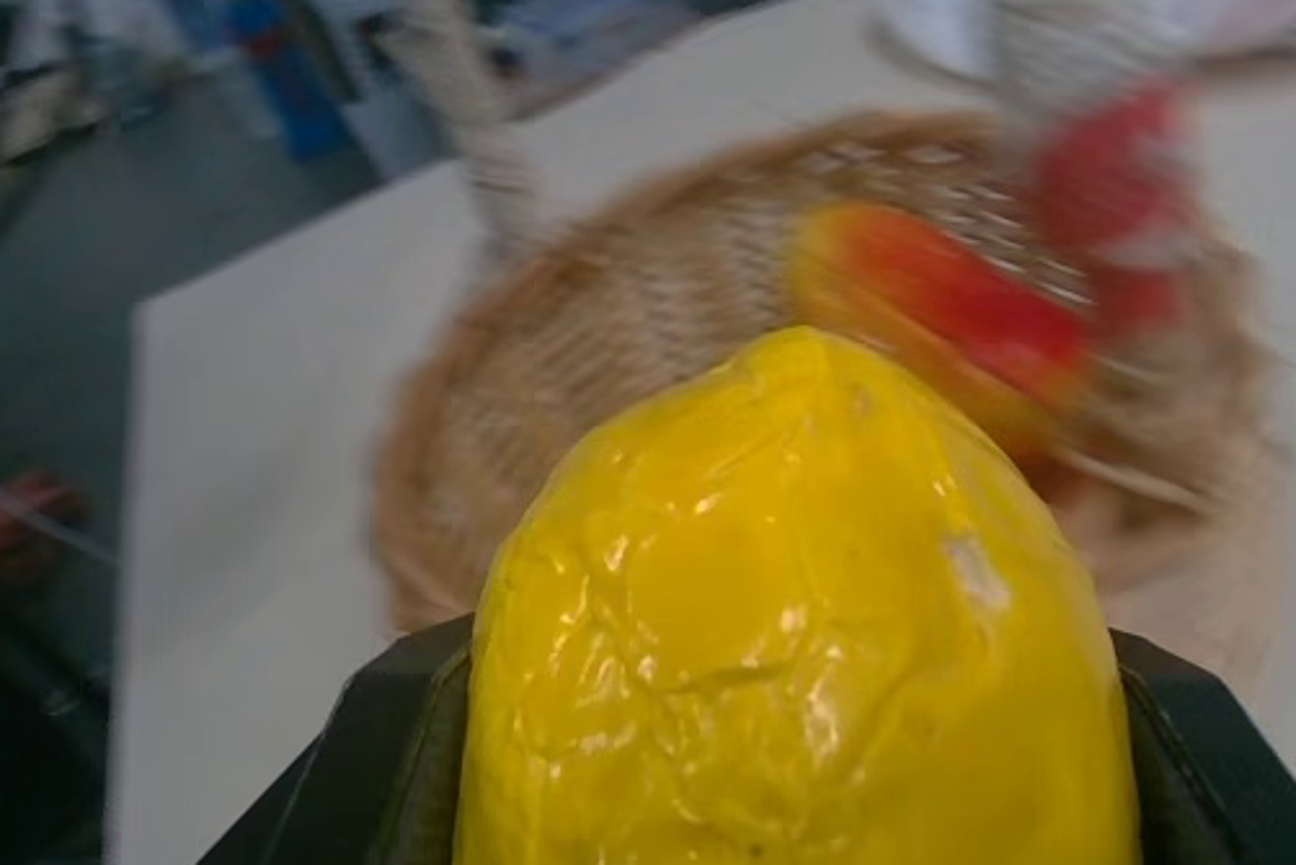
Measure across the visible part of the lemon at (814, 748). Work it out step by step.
True span ≈ 4.5 cm
Opposite edges: (468, 748), (1126, 748)
Span in pixels = 1126 - 468 = 658 px
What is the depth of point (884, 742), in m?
0.062
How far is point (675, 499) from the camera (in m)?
0.071
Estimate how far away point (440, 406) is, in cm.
27.2
